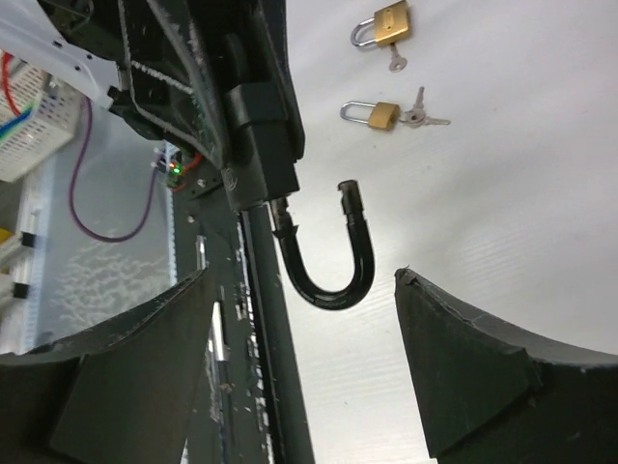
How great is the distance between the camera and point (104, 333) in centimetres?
8.3

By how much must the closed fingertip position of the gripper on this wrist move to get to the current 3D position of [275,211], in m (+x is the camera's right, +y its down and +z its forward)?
(-0.013, -0.026, 0.014)

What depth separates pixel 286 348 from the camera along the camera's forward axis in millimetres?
403

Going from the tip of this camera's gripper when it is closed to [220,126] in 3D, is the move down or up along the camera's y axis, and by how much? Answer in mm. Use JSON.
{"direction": "up", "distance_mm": 60}

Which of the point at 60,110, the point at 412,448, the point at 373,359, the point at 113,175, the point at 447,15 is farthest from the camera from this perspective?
the point at 60,110

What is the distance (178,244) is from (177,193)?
0.080 metres

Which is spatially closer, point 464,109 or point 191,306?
point 191,306

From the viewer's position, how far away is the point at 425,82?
40.4 cm

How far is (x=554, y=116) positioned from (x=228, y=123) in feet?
1.010

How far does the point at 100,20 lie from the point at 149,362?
27.4cm

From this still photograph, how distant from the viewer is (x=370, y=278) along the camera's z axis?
0.495 ft

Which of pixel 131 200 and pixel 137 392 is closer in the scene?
pixel 137 392

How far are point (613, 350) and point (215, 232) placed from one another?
418 mm

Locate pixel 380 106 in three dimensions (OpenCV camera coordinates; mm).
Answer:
(78, -137, 409)

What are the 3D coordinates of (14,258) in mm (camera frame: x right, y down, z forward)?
(-599, 52, 761)

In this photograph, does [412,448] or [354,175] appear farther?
[354,175]

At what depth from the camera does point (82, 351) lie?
2.77 inches

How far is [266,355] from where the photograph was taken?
0.413 meters

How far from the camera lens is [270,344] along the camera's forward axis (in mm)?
415

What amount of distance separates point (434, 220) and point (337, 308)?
0.231 metres

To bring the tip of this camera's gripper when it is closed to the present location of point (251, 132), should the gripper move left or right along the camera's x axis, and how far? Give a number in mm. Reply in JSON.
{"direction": "left", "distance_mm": 21}

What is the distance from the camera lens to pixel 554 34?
34.8cm

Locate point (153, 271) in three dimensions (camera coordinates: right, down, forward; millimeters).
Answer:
(-223, 54, 537)

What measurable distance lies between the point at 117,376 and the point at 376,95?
0.422 metres

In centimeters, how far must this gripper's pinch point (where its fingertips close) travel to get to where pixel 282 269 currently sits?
28.4

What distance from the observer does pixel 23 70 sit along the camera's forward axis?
2.793 feet

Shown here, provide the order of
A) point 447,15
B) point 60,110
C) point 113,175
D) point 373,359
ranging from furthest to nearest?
point 60,110 > point 113,175 > point 447,15 > point 373,359
